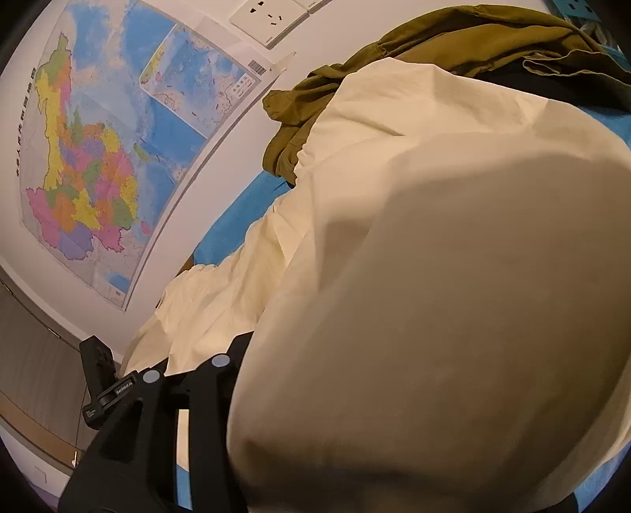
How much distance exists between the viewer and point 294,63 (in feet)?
0.972

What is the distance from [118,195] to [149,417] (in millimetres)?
585

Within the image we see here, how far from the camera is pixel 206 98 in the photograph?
0.318 meters

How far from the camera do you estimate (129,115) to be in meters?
0.302

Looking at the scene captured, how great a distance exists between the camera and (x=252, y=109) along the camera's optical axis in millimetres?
345

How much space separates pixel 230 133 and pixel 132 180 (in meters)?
0.254

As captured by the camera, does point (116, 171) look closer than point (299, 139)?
No

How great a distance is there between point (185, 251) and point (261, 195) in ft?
0.860

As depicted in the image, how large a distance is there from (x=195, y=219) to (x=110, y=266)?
1.292 feet

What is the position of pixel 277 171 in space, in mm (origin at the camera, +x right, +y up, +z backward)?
(-52, 115, -314)

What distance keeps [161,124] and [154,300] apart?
562 millimetres

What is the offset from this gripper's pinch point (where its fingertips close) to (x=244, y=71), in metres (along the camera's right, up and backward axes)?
(-0.115, 0.332, -0.165)

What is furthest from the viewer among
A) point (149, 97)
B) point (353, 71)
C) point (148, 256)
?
point (148, 256)

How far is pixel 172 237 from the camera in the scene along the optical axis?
51.0cm

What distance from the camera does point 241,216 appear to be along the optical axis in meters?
0.457

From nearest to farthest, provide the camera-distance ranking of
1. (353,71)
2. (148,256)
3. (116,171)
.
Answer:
(353,71)
(116,171)
(148,256)

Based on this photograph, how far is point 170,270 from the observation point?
58.2 centimetres

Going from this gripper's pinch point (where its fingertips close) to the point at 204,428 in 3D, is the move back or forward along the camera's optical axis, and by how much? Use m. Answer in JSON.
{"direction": "back", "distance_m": 0.087}

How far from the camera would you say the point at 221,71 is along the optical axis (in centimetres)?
28.9

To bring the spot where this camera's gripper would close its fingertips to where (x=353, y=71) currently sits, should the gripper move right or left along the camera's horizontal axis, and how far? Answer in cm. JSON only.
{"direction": "right", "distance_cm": 4.0}

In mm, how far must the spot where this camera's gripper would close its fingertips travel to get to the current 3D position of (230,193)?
399

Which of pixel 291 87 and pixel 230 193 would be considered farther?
pixel 230 193

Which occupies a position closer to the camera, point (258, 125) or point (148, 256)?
point (258, 125)

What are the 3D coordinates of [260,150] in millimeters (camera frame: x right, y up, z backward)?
(-100, 189, -399)

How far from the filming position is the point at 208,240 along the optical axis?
505mm

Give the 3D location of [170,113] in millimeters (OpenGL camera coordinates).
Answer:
(-261, 256, -322)

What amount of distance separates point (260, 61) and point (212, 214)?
321mm
